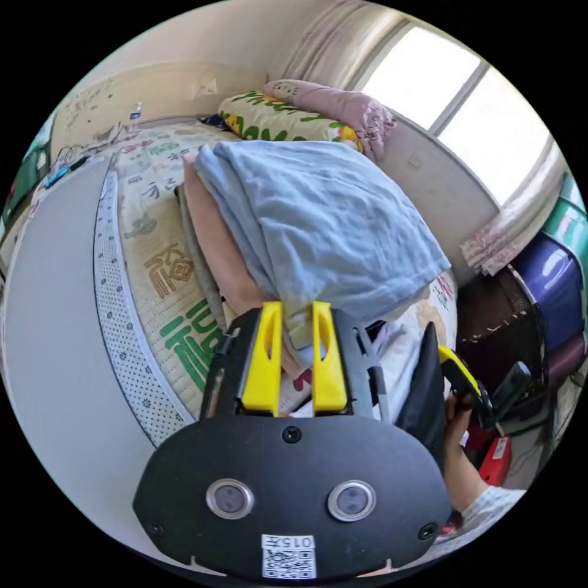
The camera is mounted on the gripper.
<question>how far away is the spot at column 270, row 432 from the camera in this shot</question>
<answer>about 46 millimetres</answer>
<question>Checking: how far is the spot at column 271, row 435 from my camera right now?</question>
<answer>about 45 millimetres</answer>
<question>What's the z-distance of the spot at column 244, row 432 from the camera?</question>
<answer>about 45 millimetres</answer>
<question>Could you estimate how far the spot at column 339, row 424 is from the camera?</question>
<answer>about 48 millimetres</answer>
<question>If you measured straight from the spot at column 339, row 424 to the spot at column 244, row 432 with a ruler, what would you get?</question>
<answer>about 32 millimetres</answer>
